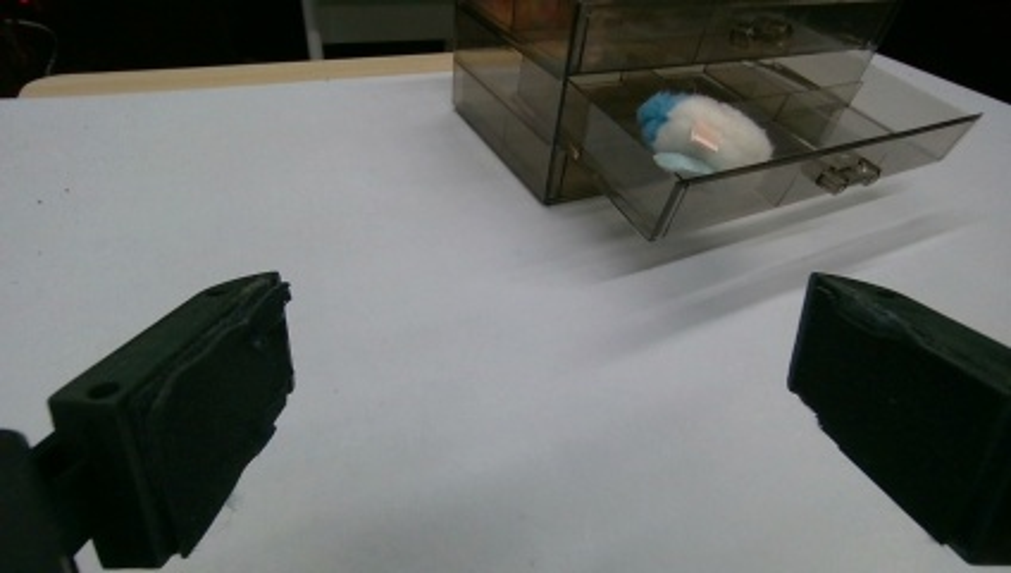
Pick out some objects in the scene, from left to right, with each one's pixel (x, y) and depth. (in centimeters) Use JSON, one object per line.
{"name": "transparent plastic drawer organizer", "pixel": [559, 89], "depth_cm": 24.3}
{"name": "blue white plush toy", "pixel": [695, 134], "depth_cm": 20.1}

